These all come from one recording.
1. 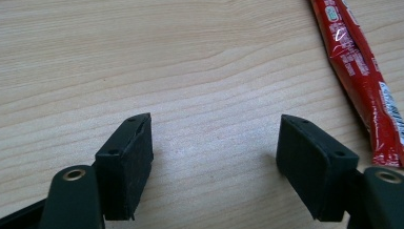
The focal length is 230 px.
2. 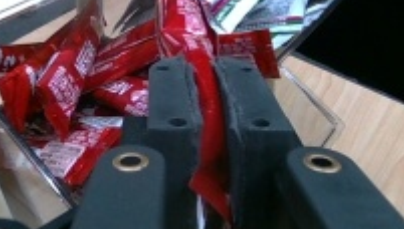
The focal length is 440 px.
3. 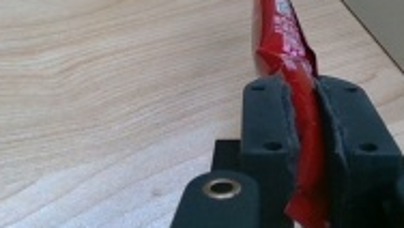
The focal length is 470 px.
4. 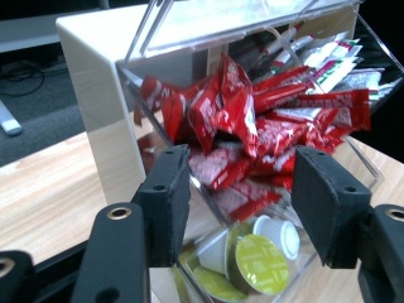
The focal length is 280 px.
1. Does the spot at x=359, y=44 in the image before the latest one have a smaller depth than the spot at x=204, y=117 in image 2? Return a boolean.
false
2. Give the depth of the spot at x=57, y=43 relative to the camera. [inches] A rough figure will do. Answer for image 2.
8
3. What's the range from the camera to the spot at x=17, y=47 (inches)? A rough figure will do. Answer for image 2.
7
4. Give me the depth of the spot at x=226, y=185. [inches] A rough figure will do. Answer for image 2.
3
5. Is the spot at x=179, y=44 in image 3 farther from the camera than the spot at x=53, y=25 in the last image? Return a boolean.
false
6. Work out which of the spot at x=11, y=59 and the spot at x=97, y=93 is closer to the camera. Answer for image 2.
spot at x=11, y=59
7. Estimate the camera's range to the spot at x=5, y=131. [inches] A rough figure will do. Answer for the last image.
53
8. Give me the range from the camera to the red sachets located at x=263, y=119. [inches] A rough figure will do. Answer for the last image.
7
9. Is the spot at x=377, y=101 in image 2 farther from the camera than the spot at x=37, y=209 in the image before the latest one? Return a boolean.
true
